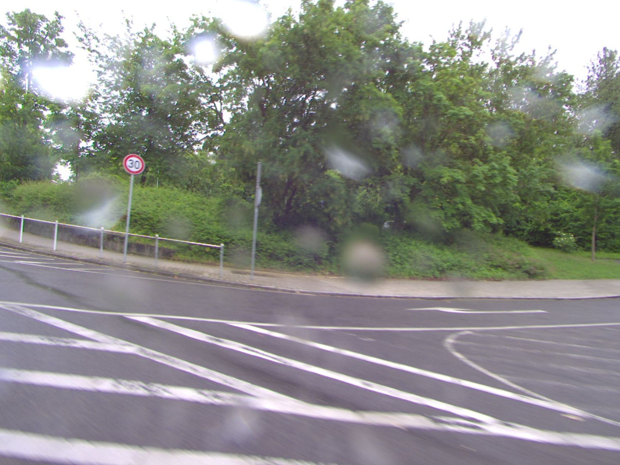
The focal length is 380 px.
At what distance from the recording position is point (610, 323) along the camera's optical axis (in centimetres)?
1009

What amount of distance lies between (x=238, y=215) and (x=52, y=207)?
29.2 feet

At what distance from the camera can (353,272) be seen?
16831mm

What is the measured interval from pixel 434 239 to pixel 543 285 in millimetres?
6308

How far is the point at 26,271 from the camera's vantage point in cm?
934

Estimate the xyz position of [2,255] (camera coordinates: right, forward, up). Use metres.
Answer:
(-9.12, 11.77, -0.68)

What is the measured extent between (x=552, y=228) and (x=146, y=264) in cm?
4316

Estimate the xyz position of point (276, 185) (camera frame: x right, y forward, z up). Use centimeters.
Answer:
(-130, 1503, 178)

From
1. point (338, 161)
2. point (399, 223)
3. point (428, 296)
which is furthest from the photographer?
point (399, 223)

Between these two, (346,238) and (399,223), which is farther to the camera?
(399,223)

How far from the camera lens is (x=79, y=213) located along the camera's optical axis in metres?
17.2

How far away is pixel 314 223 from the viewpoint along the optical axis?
18279 millimetres

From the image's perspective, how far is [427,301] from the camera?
1173 centimetres

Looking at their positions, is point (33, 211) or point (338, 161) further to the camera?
point (33, 211)

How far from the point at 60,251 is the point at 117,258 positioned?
1977 mm

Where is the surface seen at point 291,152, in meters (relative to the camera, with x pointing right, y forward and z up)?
(-0.61, 13.30, 2.64)

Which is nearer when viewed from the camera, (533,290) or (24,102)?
(533,290)

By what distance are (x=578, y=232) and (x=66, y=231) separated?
4586 cm

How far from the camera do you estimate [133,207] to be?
16.0 m

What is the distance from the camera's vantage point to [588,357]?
6592mm

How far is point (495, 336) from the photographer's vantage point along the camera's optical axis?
752cm

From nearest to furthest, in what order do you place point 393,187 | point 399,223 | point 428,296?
point 428,296
point 393,187
point 399,223

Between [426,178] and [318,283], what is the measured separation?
34.6 ft
